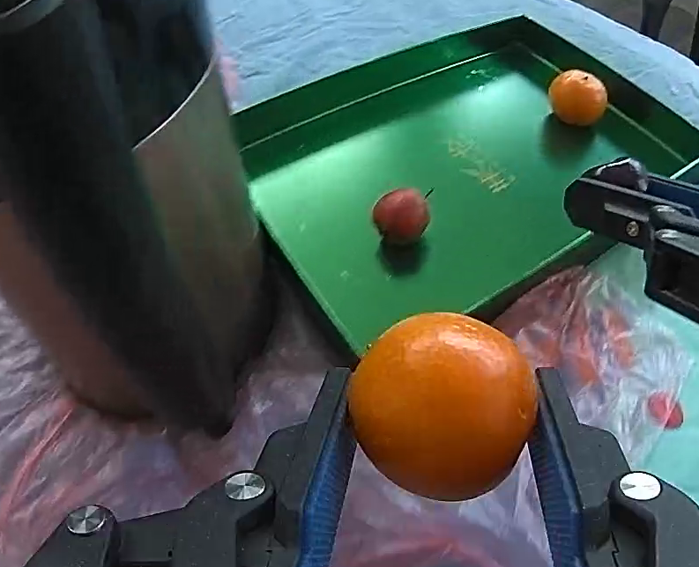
Query: Hey, which is nearer the camera, the green tray seen at (506,292) or the spot at (589,137)?
Result: The green tray seen at (506,292)
